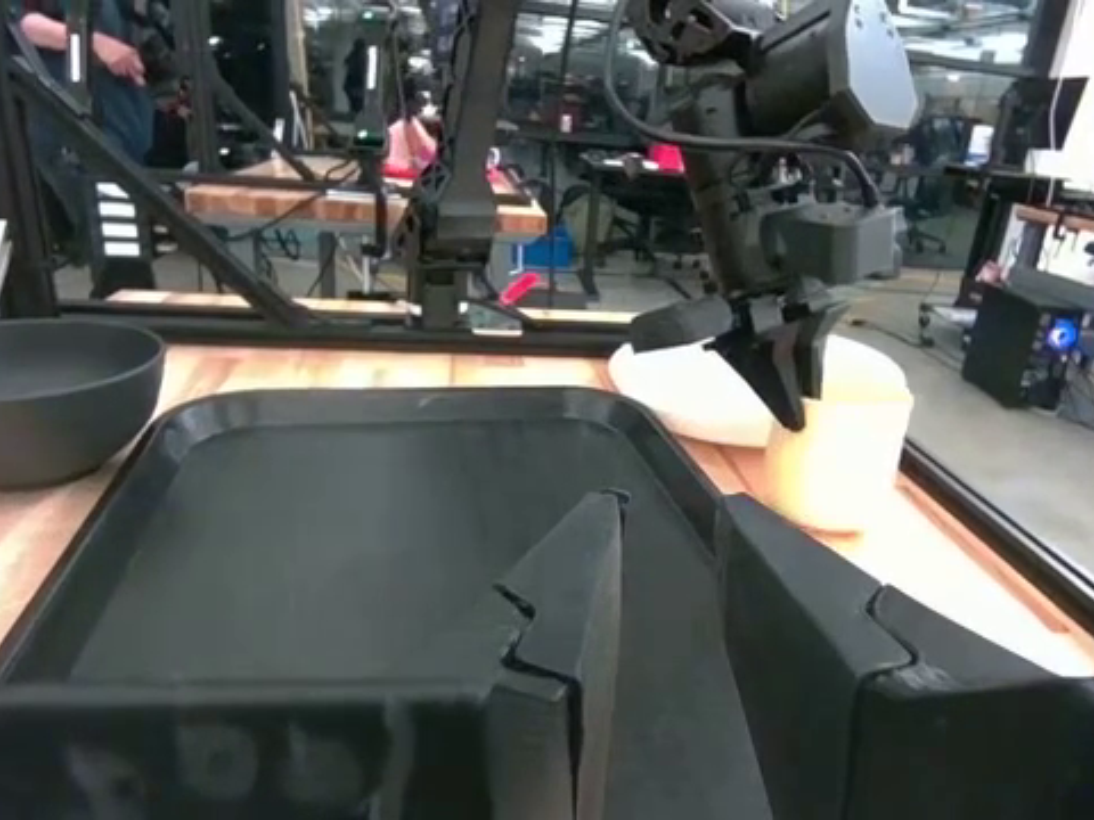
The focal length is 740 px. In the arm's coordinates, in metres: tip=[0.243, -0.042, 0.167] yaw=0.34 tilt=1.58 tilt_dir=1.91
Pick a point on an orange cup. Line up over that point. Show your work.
Orange cup: pixel (842, 445)
Where the gripper would land: below the image
Error right in the image ≈ 0.137 m
Error up in the image ≈ 0.323 m
Image right, in the arm's axes = (cos(yaw), sin(yaw)) = (cos(0.34), sin(0.34)) = (0.943, 0.333)
Image up, in the arm's axes = (-sin(yaw), cos(yaw)) = (-0.333, 0.943)
Move = error right × image right + error up × image up = 0.137 × (0.943, 0.333) + 0.323 × (-0.333, 0.943) = (0.022, 0.350) m
Goal = tip + move = (0.243, -0.042) + (0.022, 0.350) = (0.265, 0.308) m
Length of the move = √(0.022² + 0.350²) = 0.351 m
Lined up to begin with (within 0.02 m)? 0.351 ≥ 0.02, so no
